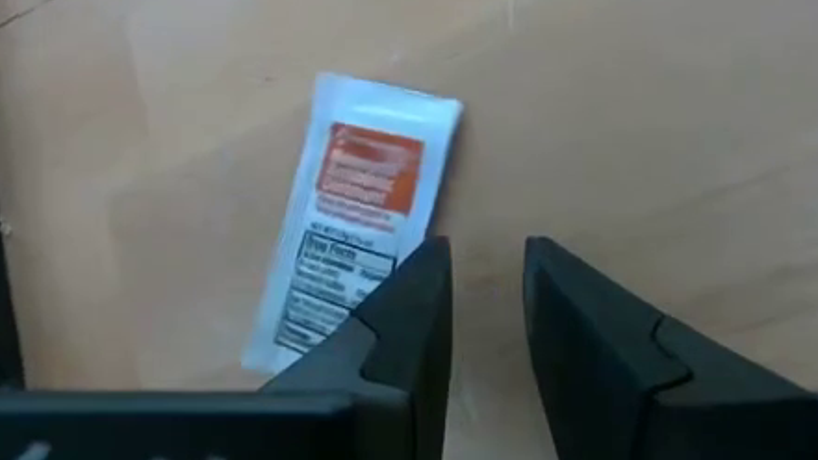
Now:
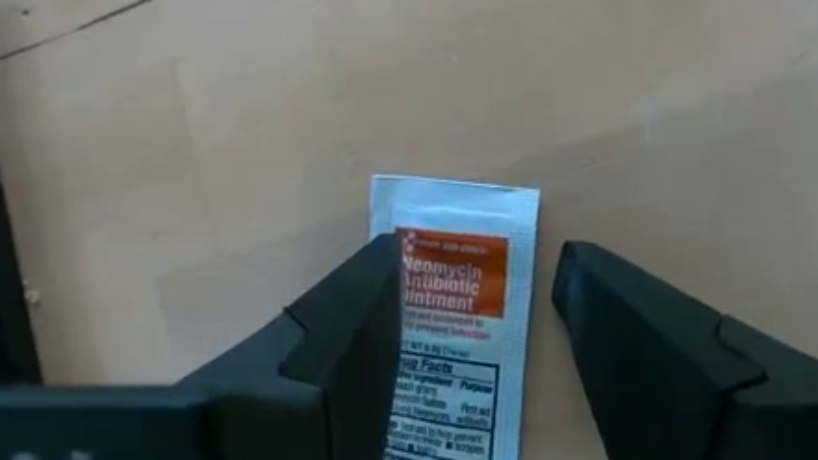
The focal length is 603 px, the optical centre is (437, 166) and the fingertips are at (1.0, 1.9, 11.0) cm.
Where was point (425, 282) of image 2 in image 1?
[349, 175]
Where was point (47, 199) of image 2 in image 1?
[21, 145]
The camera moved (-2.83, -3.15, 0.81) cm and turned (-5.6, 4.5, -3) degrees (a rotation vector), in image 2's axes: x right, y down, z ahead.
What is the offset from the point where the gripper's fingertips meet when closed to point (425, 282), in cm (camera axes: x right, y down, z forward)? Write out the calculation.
In image 1: (349, 175)
Lens distortion: small
Without the rotation = (349, 175) rotated by (5.6, -4.5, 3) degrees = (301, 110)
Disparity in y = 110 − 282 = -172 px
Pixels from centre = 110 − 166 = -56 px
Depth = (focal length × move down − pixels from centre × move ahead) / disparity = (603 × (-3.15) − (-56) × 0.81) / (-172) = (-1899.45 − (-45.36)) / (-172) = -1854.09 / (-172) = 10.8 cm
Right of the camera = (x − centre x) × depth / focal length = (425 − 437) × 10.8 / 603 = -0.2 cm
Down from the camera = (y − centre y) × depth / focal length = (282 − 166) × 10.8 / 603 = 2.1 cm
From the fingertips = (right, down, depth) − fingertips = (-0.2, 2.1, 10.8) − (1.0, 1.9, 11.0) = (-1.2, 0.2, -0.2) cm
Would closing now pinch that exact spot? yes
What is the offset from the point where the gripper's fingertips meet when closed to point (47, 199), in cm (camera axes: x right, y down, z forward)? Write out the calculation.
In image 1: (21, 145)
Lens distortion: small
Without the rotation = (21, 145) rotated by (5.6, -4.5, 3) degrees = (-55, 58)
Disparity in y = 58 − 199 = -141 px
Pixels from centre = 58 − 166 = -108 px
Depth = (focal length × move down − pixels from centre × move ahead) / disparity = (603 × (-3.15) − (-108) × 0.81) / (-141) = (-1899.45 − (-87.48)) / (-141) = -1811.97 / (-141) = 12.9 cm
Right of the camera = (x − centre x) × depth / focal length = (47 − 437) × 12.9 / 603 = -8.3 cm
Down from the camera = (y − centre y) × depth / focal length = (199 − 166) × 12.9 / 603 = 0.7 cm
From the fingertips = (right, down, depth) − fingertips = (-8.3, 0.7, 12.9) − (1.0, 1.9, 11.0) = (-9.3, -1.2, 1.9) cm
Would closing now pinch that exact spot? no
